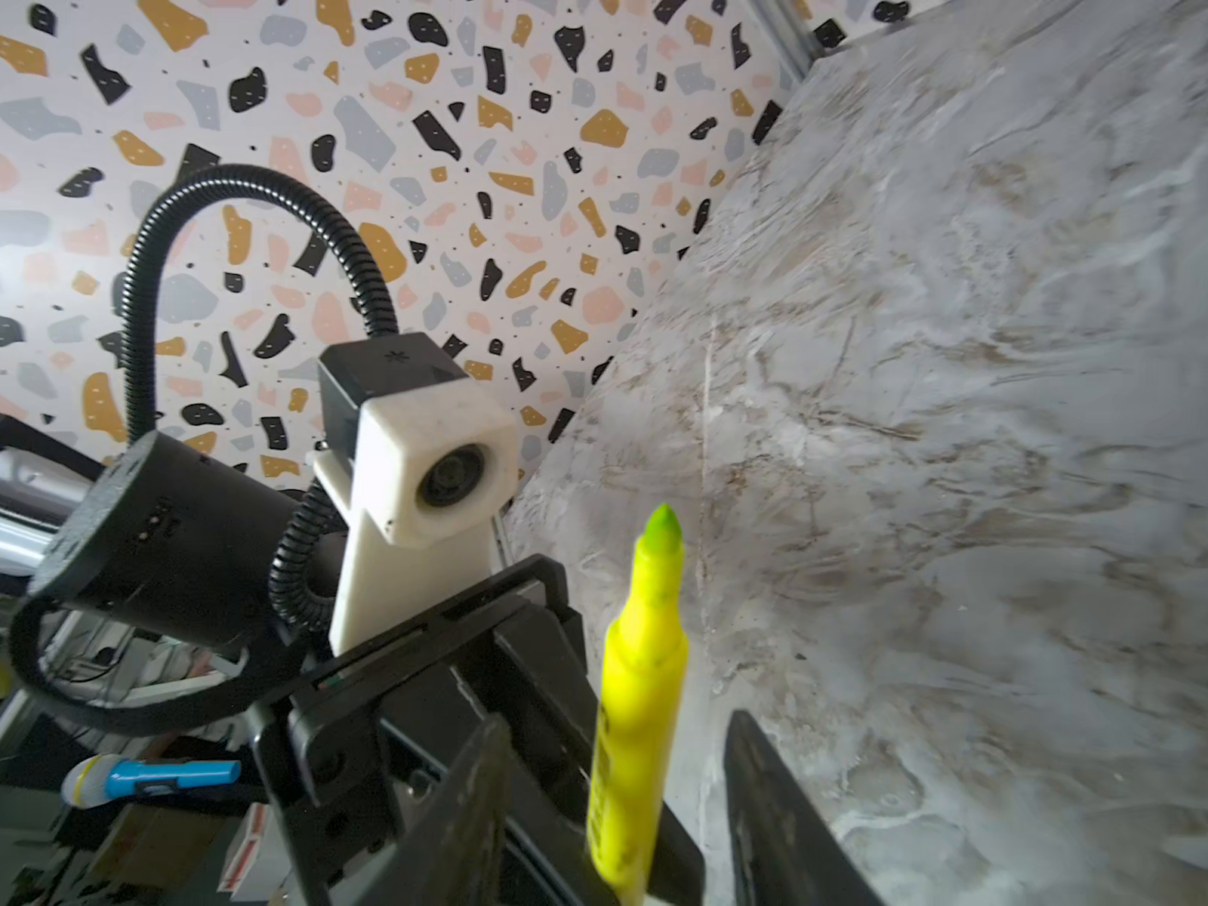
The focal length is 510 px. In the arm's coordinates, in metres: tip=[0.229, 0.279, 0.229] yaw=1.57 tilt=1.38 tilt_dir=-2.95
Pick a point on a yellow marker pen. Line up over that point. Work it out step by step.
Yellow marker pen: pixel (644, 665)
Spot straight below the gripper: (612, 739)
Error right in the picture ≈ 0.016 m
Error up in the picture ≈ 0.005 m
Picture right, in the arm's axes = (cos(yaw), sin(yaw)) = (cos(1.57), sin(1.57)) = (0.001, 1.000)
Picture up, in the arm's axes = (-sin(yaw), cos(yaw)) = (-1.000, 0.001)
Move = error right · picture right + error up · picture up = 0.016 · (0.001, 1.000) + 0.005 · (-1.000, 0.001) = (-0.005, 0.016) m
New position = tip + move = (0.229, 0.279) + (-0.005, 0.016) = (0.224, 0.295) m
Distance to move = √((-0.005)² + 0.016²) = 0.017 m
Lined up already (within 0.02 m)? 0.017 < 0.02, so yes
